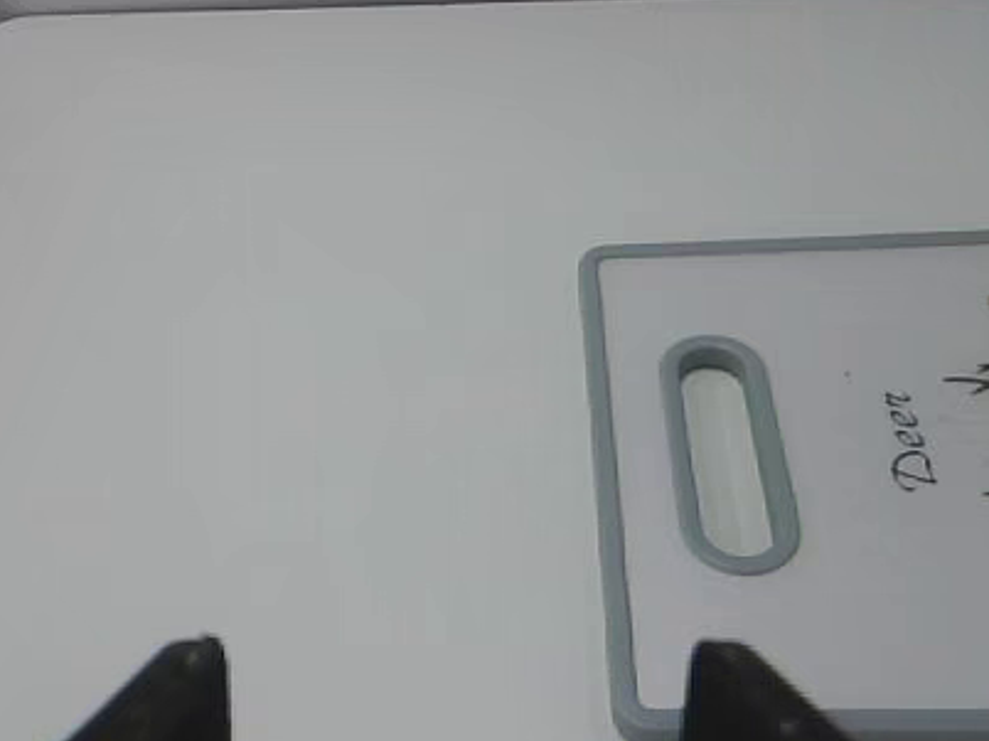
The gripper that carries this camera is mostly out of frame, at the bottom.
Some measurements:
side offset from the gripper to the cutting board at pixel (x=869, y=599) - Right by 14 cm.
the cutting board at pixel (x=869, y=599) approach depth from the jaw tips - 25 cm.
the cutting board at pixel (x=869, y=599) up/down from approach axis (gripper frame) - Down by 13 cm.
